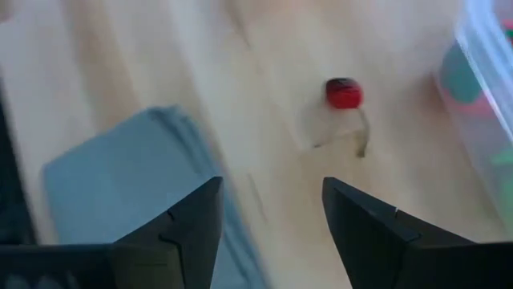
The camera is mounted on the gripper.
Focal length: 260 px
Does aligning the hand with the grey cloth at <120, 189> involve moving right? no
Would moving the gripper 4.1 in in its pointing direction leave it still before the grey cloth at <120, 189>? no
